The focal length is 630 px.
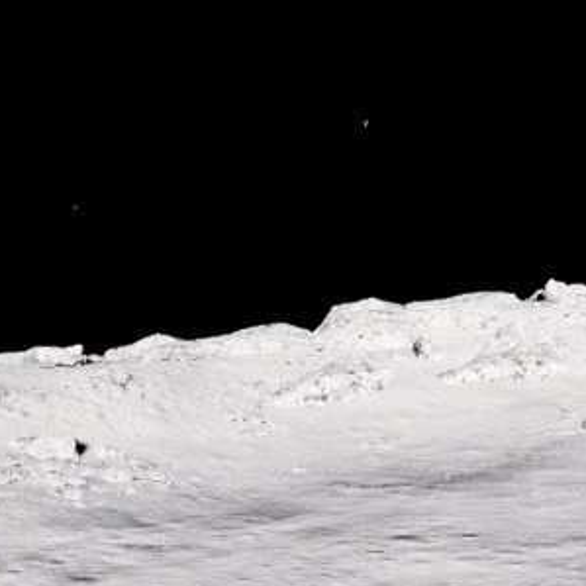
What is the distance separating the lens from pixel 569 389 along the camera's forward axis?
50.9 meters

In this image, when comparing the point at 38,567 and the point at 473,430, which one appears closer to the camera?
the point at 38,567

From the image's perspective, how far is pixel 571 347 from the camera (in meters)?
59.9

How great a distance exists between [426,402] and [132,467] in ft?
83.4

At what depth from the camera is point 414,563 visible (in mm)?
19170

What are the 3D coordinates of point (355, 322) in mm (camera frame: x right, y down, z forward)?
(6854, 3838, 69155)

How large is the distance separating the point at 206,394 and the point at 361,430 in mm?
12464

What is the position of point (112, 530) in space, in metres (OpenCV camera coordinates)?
(-7.56, 10.02, 24.83)

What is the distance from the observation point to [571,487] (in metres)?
27.7

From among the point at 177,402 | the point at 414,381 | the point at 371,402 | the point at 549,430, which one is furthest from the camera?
the point at 414,381

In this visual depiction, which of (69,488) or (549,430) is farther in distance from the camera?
(549,430)

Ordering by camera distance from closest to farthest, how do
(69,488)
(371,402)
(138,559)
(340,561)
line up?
(340,561) → (138,559) → (69,488) → (371,402)

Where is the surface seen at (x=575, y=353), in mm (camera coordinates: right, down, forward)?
(26319, 6154, 58504)

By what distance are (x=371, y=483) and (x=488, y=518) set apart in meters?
9.08

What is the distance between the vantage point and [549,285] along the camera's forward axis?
7225 cm

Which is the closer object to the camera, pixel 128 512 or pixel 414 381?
pixel 128 512

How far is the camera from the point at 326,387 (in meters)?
49.2

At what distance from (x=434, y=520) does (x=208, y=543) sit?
8953 millimetres

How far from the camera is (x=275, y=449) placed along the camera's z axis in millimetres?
38740

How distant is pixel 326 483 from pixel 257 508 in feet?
19.7

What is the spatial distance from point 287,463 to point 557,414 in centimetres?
2177

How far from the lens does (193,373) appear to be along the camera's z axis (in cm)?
5304

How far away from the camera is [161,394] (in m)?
46.6
